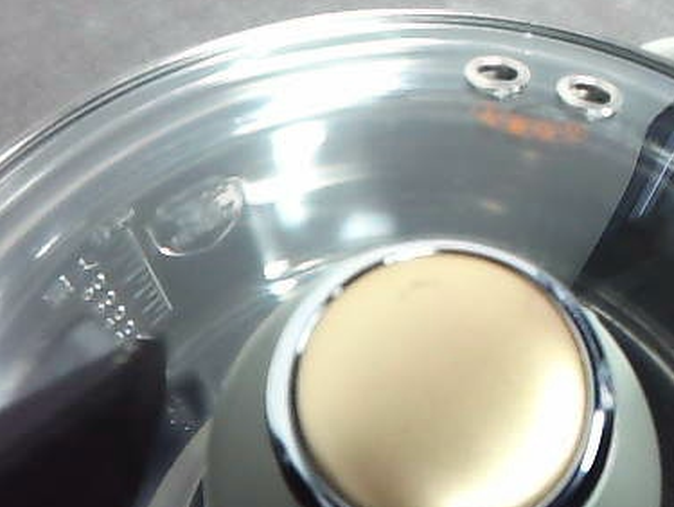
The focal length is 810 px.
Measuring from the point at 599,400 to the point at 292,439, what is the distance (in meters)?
0.042

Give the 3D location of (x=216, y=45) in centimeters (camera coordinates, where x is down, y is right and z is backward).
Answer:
(-5.5, -3.2, -21.9)

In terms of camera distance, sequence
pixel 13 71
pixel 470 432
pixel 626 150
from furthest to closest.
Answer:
pixel 13 71, pixel 626 150, pixel 470 432

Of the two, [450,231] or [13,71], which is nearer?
[450,231]

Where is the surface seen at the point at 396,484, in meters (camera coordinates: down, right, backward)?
(0.030, 0.008, -0.108)

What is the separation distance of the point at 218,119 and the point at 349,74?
0.119 ft

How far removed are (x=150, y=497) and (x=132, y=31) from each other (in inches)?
10.73

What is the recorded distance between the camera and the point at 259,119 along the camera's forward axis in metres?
0.219

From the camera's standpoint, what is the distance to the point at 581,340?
0.381 ft

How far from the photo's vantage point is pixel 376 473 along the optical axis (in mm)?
109

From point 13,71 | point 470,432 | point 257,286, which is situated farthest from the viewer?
point 13,71

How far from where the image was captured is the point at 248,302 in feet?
0.756

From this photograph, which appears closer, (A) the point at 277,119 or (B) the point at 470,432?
(B) the point at 470,432

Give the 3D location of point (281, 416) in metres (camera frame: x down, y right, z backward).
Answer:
(0.022, -0.007, -0.115)

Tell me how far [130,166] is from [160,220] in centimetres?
1.6

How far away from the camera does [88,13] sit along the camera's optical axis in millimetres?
420

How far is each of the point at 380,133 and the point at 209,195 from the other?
0.048 metres

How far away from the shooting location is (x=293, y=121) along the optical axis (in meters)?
0.220

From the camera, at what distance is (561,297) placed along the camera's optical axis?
121 mm

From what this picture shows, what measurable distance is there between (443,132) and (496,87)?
19 mm

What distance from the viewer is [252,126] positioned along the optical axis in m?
0.219

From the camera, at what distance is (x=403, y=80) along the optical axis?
0.217 meters

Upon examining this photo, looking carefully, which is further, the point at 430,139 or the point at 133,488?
the point at 430,139
